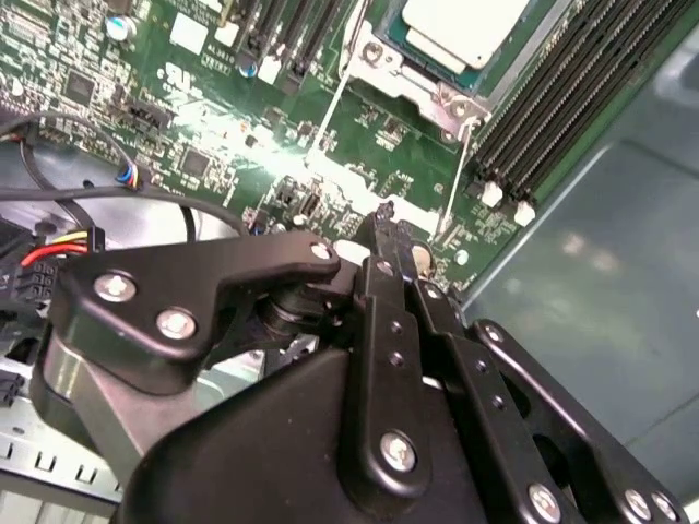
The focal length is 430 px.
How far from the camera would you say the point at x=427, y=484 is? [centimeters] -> ~6.2 cm
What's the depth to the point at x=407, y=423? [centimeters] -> ~7.1 cm
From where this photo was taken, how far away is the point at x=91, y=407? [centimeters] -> ~6.8 cm
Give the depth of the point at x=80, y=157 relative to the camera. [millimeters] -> ~223 mm
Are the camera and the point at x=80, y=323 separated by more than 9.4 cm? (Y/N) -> N
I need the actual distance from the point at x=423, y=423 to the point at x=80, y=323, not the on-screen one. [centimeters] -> ~5.7 cm
